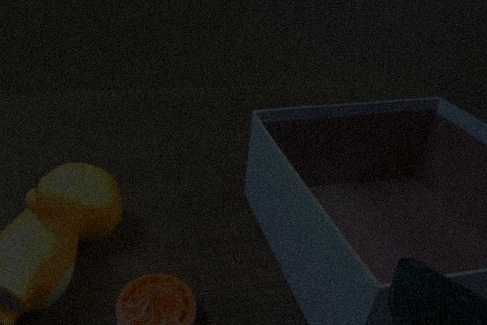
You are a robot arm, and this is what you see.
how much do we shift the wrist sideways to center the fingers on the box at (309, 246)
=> right: 7.5 centimeters
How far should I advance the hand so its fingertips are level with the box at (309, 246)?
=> 13.6 centimeters
